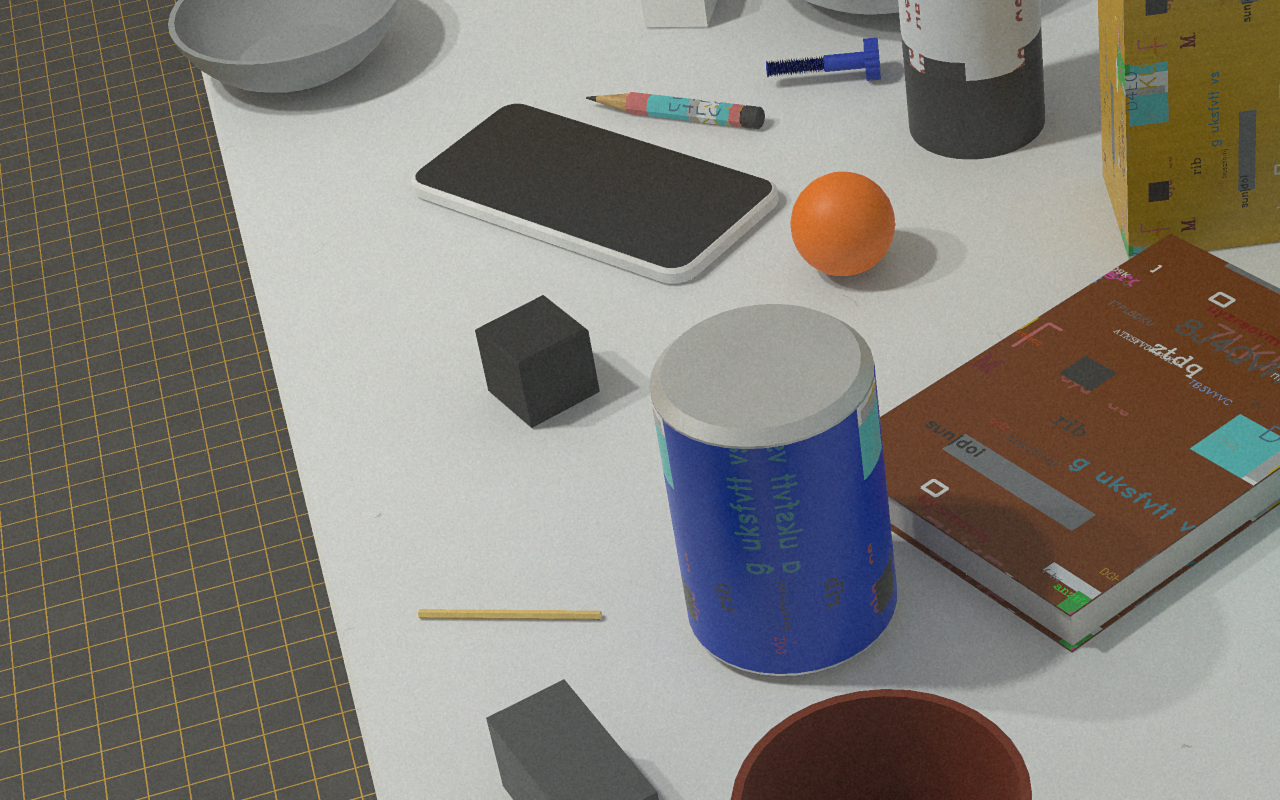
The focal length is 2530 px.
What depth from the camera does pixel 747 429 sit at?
802mm

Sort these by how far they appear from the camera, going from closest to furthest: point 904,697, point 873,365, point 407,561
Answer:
point 904,697, point 873,365, point 407,561

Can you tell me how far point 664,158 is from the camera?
1.119 meters

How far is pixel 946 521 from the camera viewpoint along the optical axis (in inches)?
35.15

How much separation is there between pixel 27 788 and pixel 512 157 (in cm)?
106.6

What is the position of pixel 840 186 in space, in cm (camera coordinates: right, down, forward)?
(8.1, -8.6, 102.2)

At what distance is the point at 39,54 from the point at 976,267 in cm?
213.7

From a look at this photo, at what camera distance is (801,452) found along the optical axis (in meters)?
0.804

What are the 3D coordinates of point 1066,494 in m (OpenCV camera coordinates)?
(0.151, 0.033, 0.895)

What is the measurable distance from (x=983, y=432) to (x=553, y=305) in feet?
0.600

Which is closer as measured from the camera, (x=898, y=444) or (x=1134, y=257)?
(x=898, y=444)

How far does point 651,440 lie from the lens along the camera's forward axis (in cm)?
97.9

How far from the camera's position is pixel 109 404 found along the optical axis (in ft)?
7.900

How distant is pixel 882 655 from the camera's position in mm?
870

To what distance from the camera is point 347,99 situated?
1213mm

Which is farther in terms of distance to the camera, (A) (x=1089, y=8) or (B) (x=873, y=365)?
(A) (x=1089, y=8)

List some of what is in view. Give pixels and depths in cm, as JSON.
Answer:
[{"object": "can", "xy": [777, 487], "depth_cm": 81.1}, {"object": "bowl", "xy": [277, 37], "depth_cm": 126.2}]

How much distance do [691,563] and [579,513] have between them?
0.106 m
